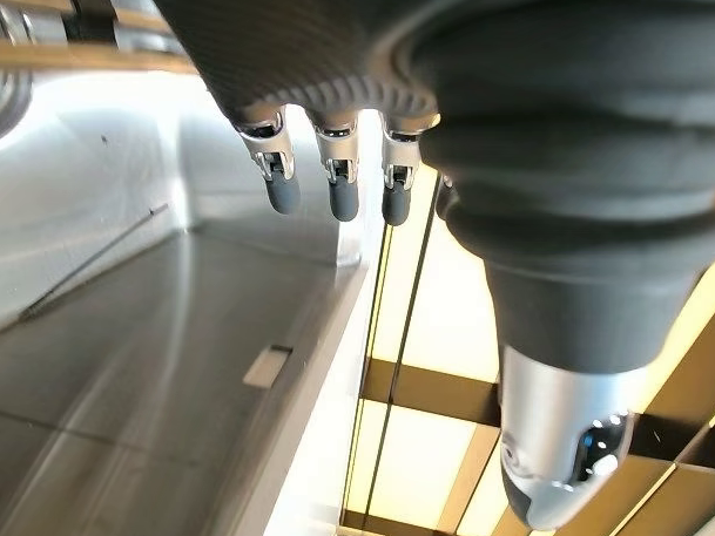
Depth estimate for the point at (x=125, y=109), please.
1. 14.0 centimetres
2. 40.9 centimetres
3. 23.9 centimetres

2

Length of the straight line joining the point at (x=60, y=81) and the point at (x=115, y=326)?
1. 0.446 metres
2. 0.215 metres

2

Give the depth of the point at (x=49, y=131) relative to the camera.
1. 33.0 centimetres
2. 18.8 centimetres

1

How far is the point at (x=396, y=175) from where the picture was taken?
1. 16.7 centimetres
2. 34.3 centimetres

1

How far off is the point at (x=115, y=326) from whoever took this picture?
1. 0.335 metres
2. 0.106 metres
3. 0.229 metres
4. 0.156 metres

1

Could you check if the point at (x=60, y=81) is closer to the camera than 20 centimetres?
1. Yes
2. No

2

